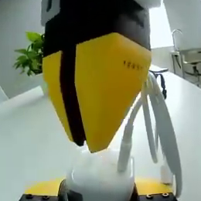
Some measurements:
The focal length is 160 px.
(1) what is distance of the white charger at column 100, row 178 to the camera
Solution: 8.1 centimetres
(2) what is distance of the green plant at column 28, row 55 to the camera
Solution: 76.5 centimetres
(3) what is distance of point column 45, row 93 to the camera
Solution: 85.8 centimetres
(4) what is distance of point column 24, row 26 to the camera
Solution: 216.2 centimetres
